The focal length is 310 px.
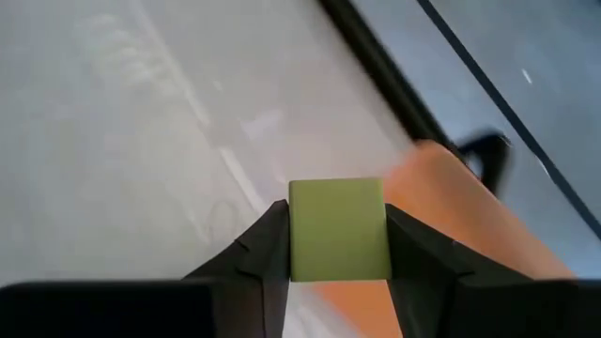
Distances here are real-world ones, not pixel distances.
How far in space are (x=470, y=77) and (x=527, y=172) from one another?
0.375 meters

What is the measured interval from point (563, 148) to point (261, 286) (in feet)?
4.615

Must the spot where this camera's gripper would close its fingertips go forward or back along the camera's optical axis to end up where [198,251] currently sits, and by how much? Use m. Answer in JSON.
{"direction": "forward", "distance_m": 0.116}

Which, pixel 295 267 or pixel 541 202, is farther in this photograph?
pixel 541 202

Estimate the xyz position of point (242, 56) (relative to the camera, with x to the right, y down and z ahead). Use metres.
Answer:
(-0.053, -0.102, 0.280)

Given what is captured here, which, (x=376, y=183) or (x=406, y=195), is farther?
(x=406, y=195)

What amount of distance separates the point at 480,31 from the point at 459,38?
0.112 m

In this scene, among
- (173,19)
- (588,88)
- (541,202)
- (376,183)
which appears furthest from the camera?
(588,88)

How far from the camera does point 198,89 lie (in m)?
0.260

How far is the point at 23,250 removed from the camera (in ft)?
0.650

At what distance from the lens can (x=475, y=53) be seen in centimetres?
109.3

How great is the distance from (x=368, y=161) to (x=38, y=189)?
257mm

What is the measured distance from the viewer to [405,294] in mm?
80

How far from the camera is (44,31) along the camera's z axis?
0.240m

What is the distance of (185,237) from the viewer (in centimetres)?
22.5

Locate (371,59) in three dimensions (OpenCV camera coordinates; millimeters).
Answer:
(71, -108, 303)

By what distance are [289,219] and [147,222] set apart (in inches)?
6.61

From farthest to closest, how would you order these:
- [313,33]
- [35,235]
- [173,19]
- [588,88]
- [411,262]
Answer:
1. [588,88]
2. [313,33]
3. [173,19]
4. [35,235]
5. [411,262]

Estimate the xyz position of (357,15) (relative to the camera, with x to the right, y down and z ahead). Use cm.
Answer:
(5.9, -15.7, 31.1)

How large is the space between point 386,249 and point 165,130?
0.690ft

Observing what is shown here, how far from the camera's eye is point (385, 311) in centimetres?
24.4

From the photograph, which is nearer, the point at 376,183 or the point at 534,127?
the point at 376,183

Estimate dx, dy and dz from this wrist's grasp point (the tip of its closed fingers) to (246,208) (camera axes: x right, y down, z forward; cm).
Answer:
(-5.3, 1.4, 13.3)

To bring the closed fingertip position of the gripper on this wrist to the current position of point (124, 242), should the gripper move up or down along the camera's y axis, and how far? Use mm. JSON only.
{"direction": "down", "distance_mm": 35}

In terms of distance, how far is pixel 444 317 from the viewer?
6.2 centimetres

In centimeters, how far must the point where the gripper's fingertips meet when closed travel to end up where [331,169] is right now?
16.3

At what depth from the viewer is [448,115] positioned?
97.0cm
